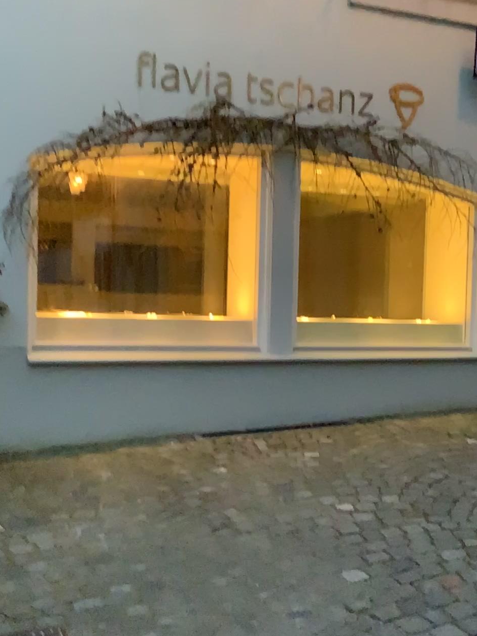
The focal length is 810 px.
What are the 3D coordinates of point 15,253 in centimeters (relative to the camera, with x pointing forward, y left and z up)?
(470, 129, 37)

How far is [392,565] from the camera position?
3013 mm

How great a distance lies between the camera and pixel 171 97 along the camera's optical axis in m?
4.91

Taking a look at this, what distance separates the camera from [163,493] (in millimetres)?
3844

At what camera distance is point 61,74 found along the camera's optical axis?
15.5 ft

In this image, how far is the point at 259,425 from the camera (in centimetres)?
499

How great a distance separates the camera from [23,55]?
182 inches

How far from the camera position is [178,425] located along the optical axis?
4.91 m

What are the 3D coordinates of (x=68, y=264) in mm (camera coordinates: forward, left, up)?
(4964, 1037, 324)

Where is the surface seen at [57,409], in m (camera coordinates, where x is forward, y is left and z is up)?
(4.79, 1.07, -0.54)

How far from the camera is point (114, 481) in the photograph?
4009 mm

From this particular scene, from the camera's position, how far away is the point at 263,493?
3849 mm

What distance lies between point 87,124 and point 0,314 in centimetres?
122
